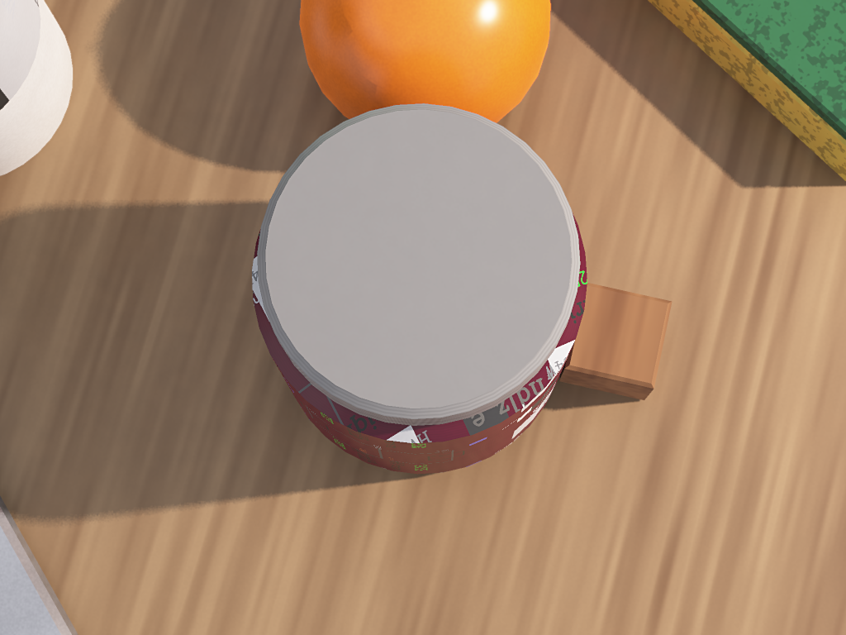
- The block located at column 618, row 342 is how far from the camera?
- 442 millimetres
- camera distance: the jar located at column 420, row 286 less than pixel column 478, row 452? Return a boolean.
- True
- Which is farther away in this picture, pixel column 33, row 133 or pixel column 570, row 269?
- Pixel column 33, row 133
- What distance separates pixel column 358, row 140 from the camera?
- 378 millimetres
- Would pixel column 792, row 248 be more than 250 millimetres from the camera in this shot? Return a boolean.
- True
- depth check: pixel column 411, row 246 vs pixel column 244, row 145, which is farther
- Pixel column 244, row 145
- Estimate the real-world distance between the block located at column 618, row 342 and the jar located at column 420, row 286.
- 87 millimetres
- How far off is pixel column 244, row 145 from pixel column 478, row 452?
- 113 millimetres
